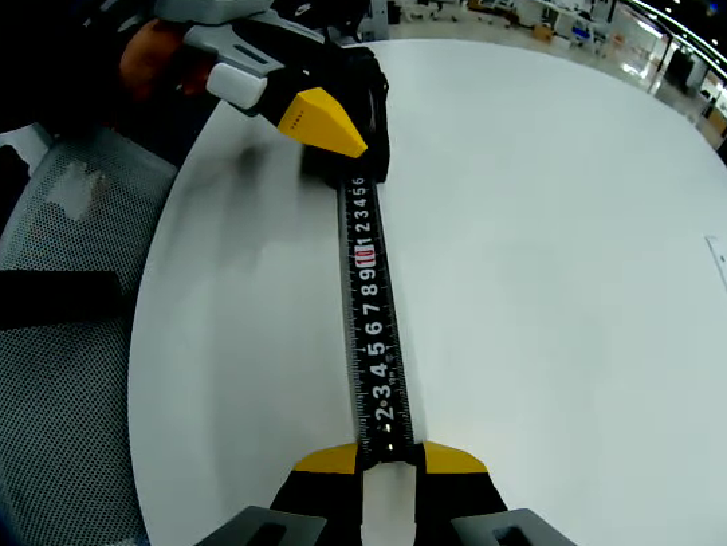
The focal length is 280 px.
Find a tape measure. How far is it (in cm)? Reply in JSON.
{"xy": [385, 438], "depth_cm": 10.8}
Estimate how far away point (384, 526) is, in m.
0.111
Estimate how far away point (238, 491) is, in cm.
11.8
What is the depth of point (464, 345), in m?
0.143
